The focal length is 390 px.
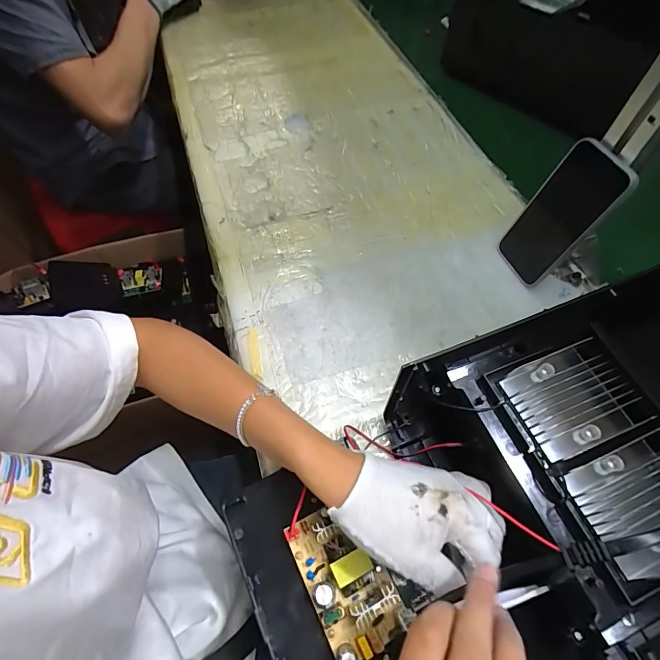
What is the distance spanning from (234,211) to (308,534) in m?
0.40

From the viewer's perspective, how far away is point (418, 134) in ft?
1.98

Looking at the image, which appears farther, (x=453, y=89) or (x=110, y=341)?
(x=453, y=89)

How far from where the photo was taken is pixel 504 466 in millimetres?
300

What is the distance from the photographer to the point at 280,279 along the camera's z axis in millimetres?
465

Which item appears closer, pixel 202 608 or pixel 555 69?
pixel 202 608

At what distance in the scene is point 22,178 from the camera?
36.01 inches

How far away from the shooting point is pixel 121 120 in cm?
68.3

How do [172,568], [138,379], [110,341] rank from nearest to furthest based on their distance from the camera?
[110,341], [138,379], [172,568]

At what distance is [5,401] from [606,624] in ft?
1.29

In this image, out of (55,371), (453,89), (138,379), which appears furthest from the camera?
(453,89)

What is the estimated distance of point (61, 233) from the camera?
1009mm

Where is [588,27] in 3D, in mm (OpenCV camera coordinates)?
(399, -467, 606)

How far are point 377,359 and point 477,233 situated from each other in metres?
0.23

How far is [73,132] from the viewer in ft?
2.48

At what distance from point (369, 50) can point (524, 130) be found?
31.5 centimetres

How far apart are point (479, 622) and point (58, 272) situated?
1.07 meters

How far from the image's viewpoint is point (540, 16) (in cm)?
61.2

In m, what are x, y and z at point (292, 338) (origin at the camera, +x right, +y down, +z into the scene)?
(-0.040, 0.009, 0.428)

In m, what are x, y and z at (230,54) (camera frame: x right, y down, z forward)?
(-0.191, -0.526, 0.750)

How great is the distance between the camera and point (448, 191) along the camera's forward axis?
0.54m

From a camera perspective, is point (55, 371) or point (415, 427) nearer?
point (55, 371)

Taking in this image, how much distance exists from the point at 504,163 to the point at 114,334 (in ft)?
2.20
